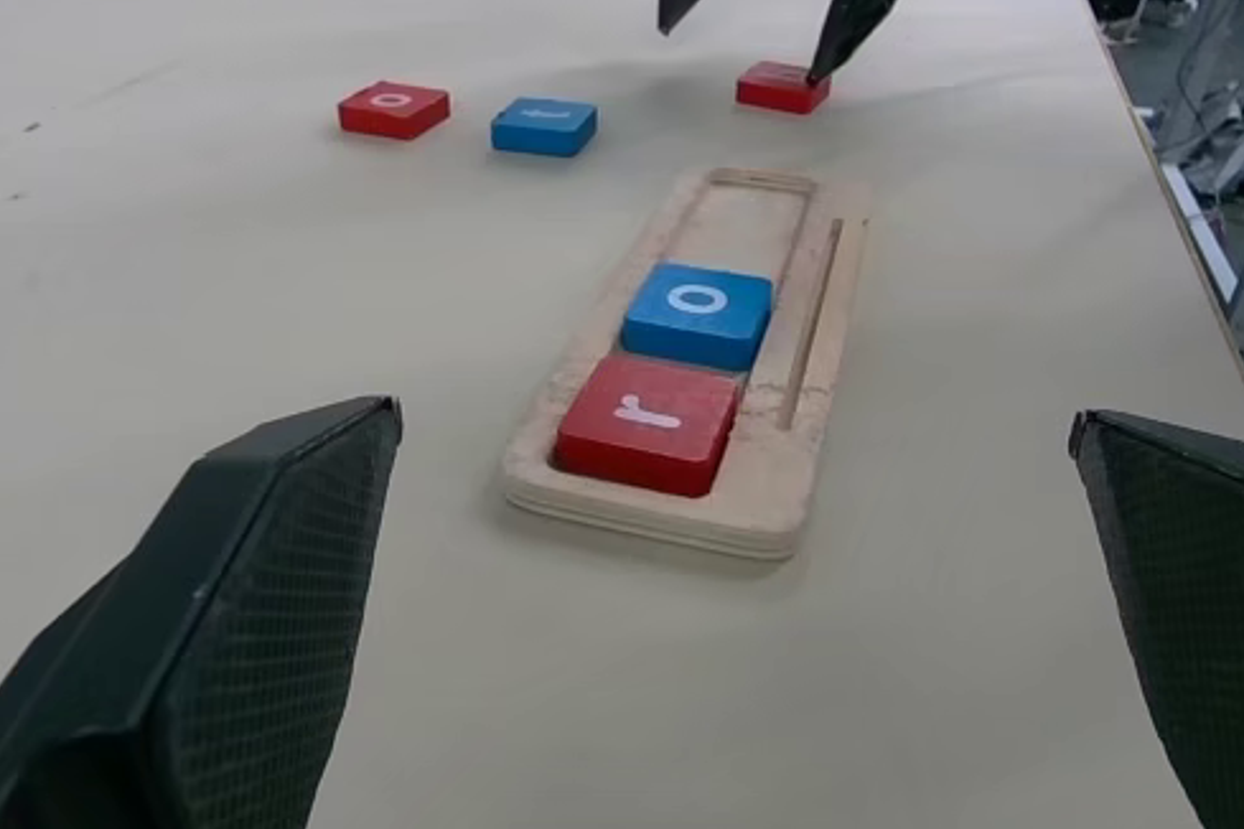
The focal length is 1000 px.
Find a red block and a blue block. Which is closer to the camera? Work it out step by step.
Red block: at (649, 423), depth ≈ 18.7 cm
Blue block: at (695, 314), depth ≈ 22.3 cm
Depths: 18.7 < 22.3
Closer to the camera: red block
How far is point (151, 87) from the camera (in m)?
0.385
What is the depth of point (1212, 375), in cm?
23.7
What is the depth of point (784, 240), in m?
0.276
